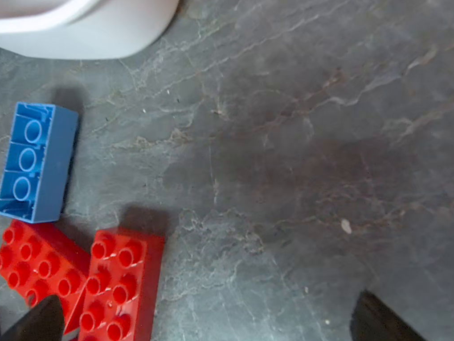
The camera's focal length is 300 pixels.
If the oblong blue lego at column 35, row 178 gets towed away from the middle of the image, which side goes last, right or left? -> Right.
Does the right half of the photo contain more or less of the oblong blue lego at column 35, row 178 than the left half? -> Less.
